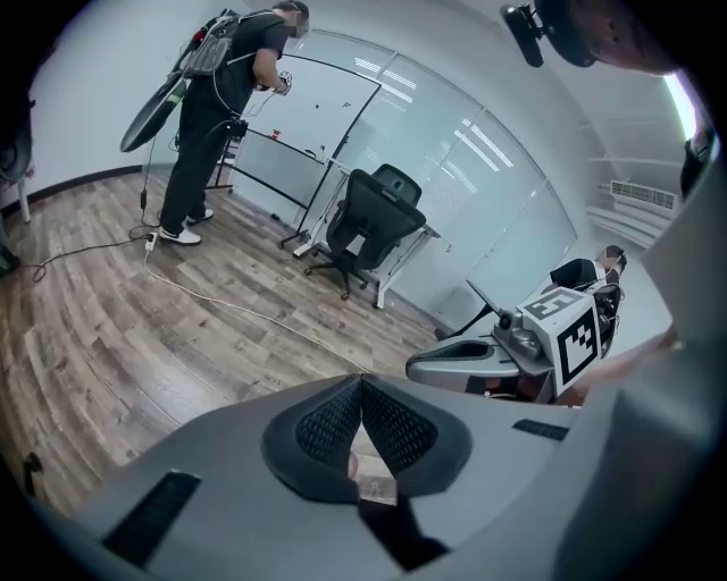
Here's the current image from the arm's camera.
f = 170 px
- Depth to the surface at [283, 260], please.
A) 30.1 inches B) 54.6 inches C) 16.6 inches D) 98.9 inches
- B)
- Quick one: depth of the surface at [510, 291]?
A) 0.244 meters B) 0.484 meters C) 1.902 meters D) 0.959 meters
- C)
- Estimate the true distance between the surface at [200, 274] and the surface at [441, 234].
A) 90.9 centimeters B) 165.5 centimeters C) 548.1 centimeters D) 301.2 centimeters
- B)
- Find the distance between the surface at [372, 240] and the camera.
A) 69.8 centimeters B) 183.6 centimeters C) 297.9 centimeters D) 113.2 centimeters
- D)
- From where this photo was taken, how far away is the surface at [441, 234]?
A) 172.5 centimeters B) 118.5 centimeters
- B)
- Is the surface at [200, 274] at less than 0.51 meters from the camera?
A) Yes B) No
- B)
